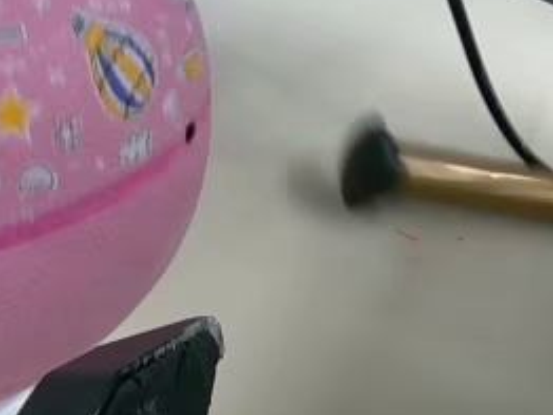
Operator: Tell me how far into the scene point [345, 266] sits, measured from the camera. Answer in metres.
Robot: 0.372 m
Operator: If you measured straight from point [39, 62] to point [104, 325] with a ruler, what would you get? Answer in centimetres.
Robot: 7.4 cm
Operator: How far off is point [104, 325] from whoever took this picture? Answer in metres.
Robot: 0.226 m
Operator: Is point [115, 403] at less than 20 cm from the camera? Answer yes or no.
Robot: yes
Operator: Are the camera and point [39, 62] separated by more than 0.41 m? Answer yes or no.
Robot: no
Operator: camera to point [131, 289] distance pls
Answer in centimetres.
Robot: 22.6 cm
